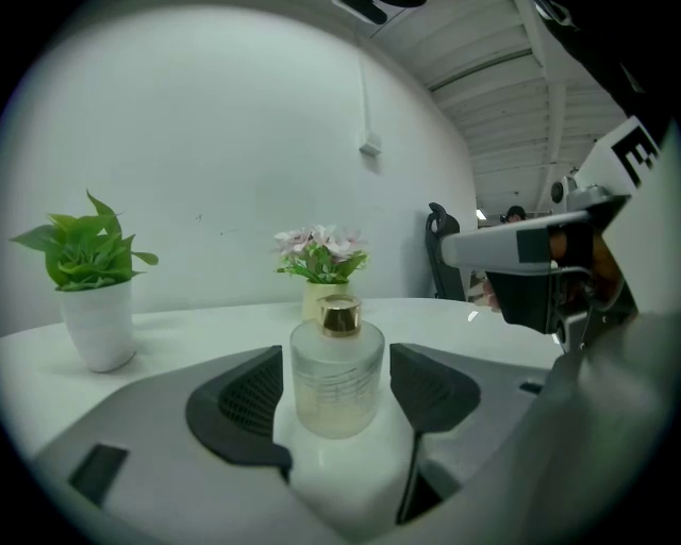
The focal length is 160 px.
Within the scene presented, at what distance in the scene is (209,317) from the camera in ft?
0.84

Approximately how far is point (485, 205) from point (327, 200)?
5.67 m

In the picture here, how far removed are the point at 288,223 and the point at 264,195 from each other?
9.5 cm

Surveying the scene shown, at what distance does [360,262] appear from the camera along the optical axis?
0.28 m

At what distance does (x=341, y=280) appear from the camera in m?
0.28

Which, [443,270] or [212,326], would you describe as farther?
[443,270]

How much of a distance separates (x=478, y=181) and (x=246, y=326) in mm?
4346

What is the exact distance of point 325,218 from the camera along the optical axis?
458mm

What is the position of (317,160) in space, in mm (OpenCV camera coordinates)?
(-72, -342, 428)

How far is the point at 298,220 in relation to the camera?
16.30 inches

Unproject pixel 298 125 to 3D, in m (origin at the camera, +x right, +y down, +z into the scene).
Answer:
(-0.132, -0.454, 0.382)

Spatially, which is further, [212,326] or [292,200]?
[292,200]

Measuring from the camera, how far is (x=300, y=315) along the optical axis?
0.32 m

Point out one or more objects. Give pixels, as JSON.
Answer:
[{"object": "bottle", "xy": [337, 372]}]

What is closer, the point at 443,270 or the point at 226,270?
the point at 226,270

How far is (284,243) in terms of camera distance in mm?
259

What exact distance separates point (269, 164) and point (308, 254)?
1.006ft

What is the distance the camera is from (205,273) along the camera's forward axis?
300mm
